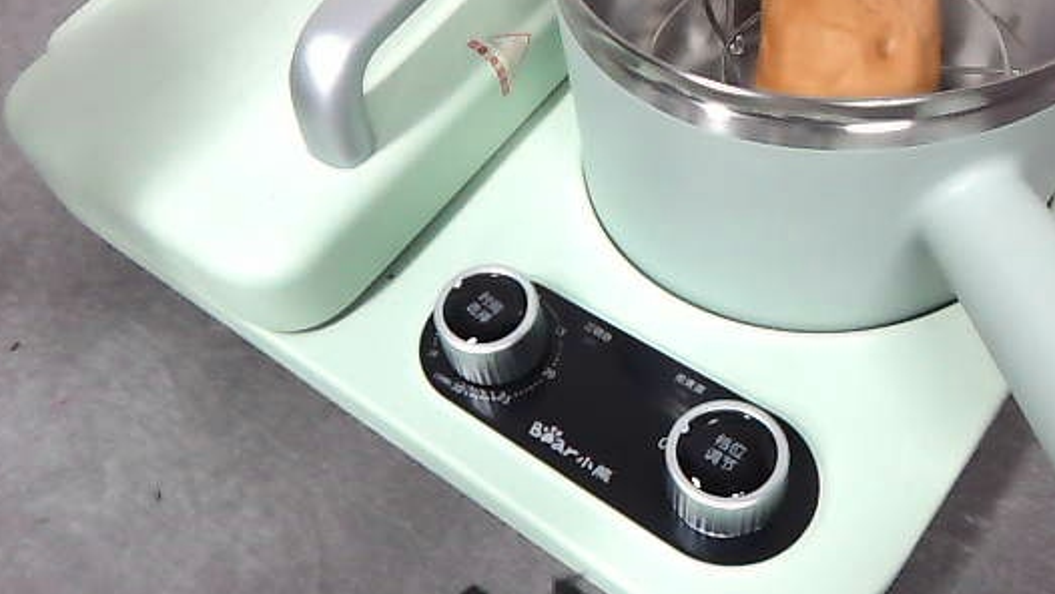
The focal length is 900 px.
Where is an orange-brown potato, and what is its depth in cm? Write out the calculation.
Position in the image: (845, 13)
Edge pixels: (761, 9), (941, 9)
Span in the image = 941 - 761 = 180 px
Real span ≈ 4.7 cm
Depth = focal length · real span / span in the image = 900 · 4.7 / 180 = 23.5 cm
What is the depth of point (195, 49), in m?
0.34
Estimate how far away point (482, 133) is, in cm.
32.0
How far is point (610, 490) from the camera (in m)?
0.27
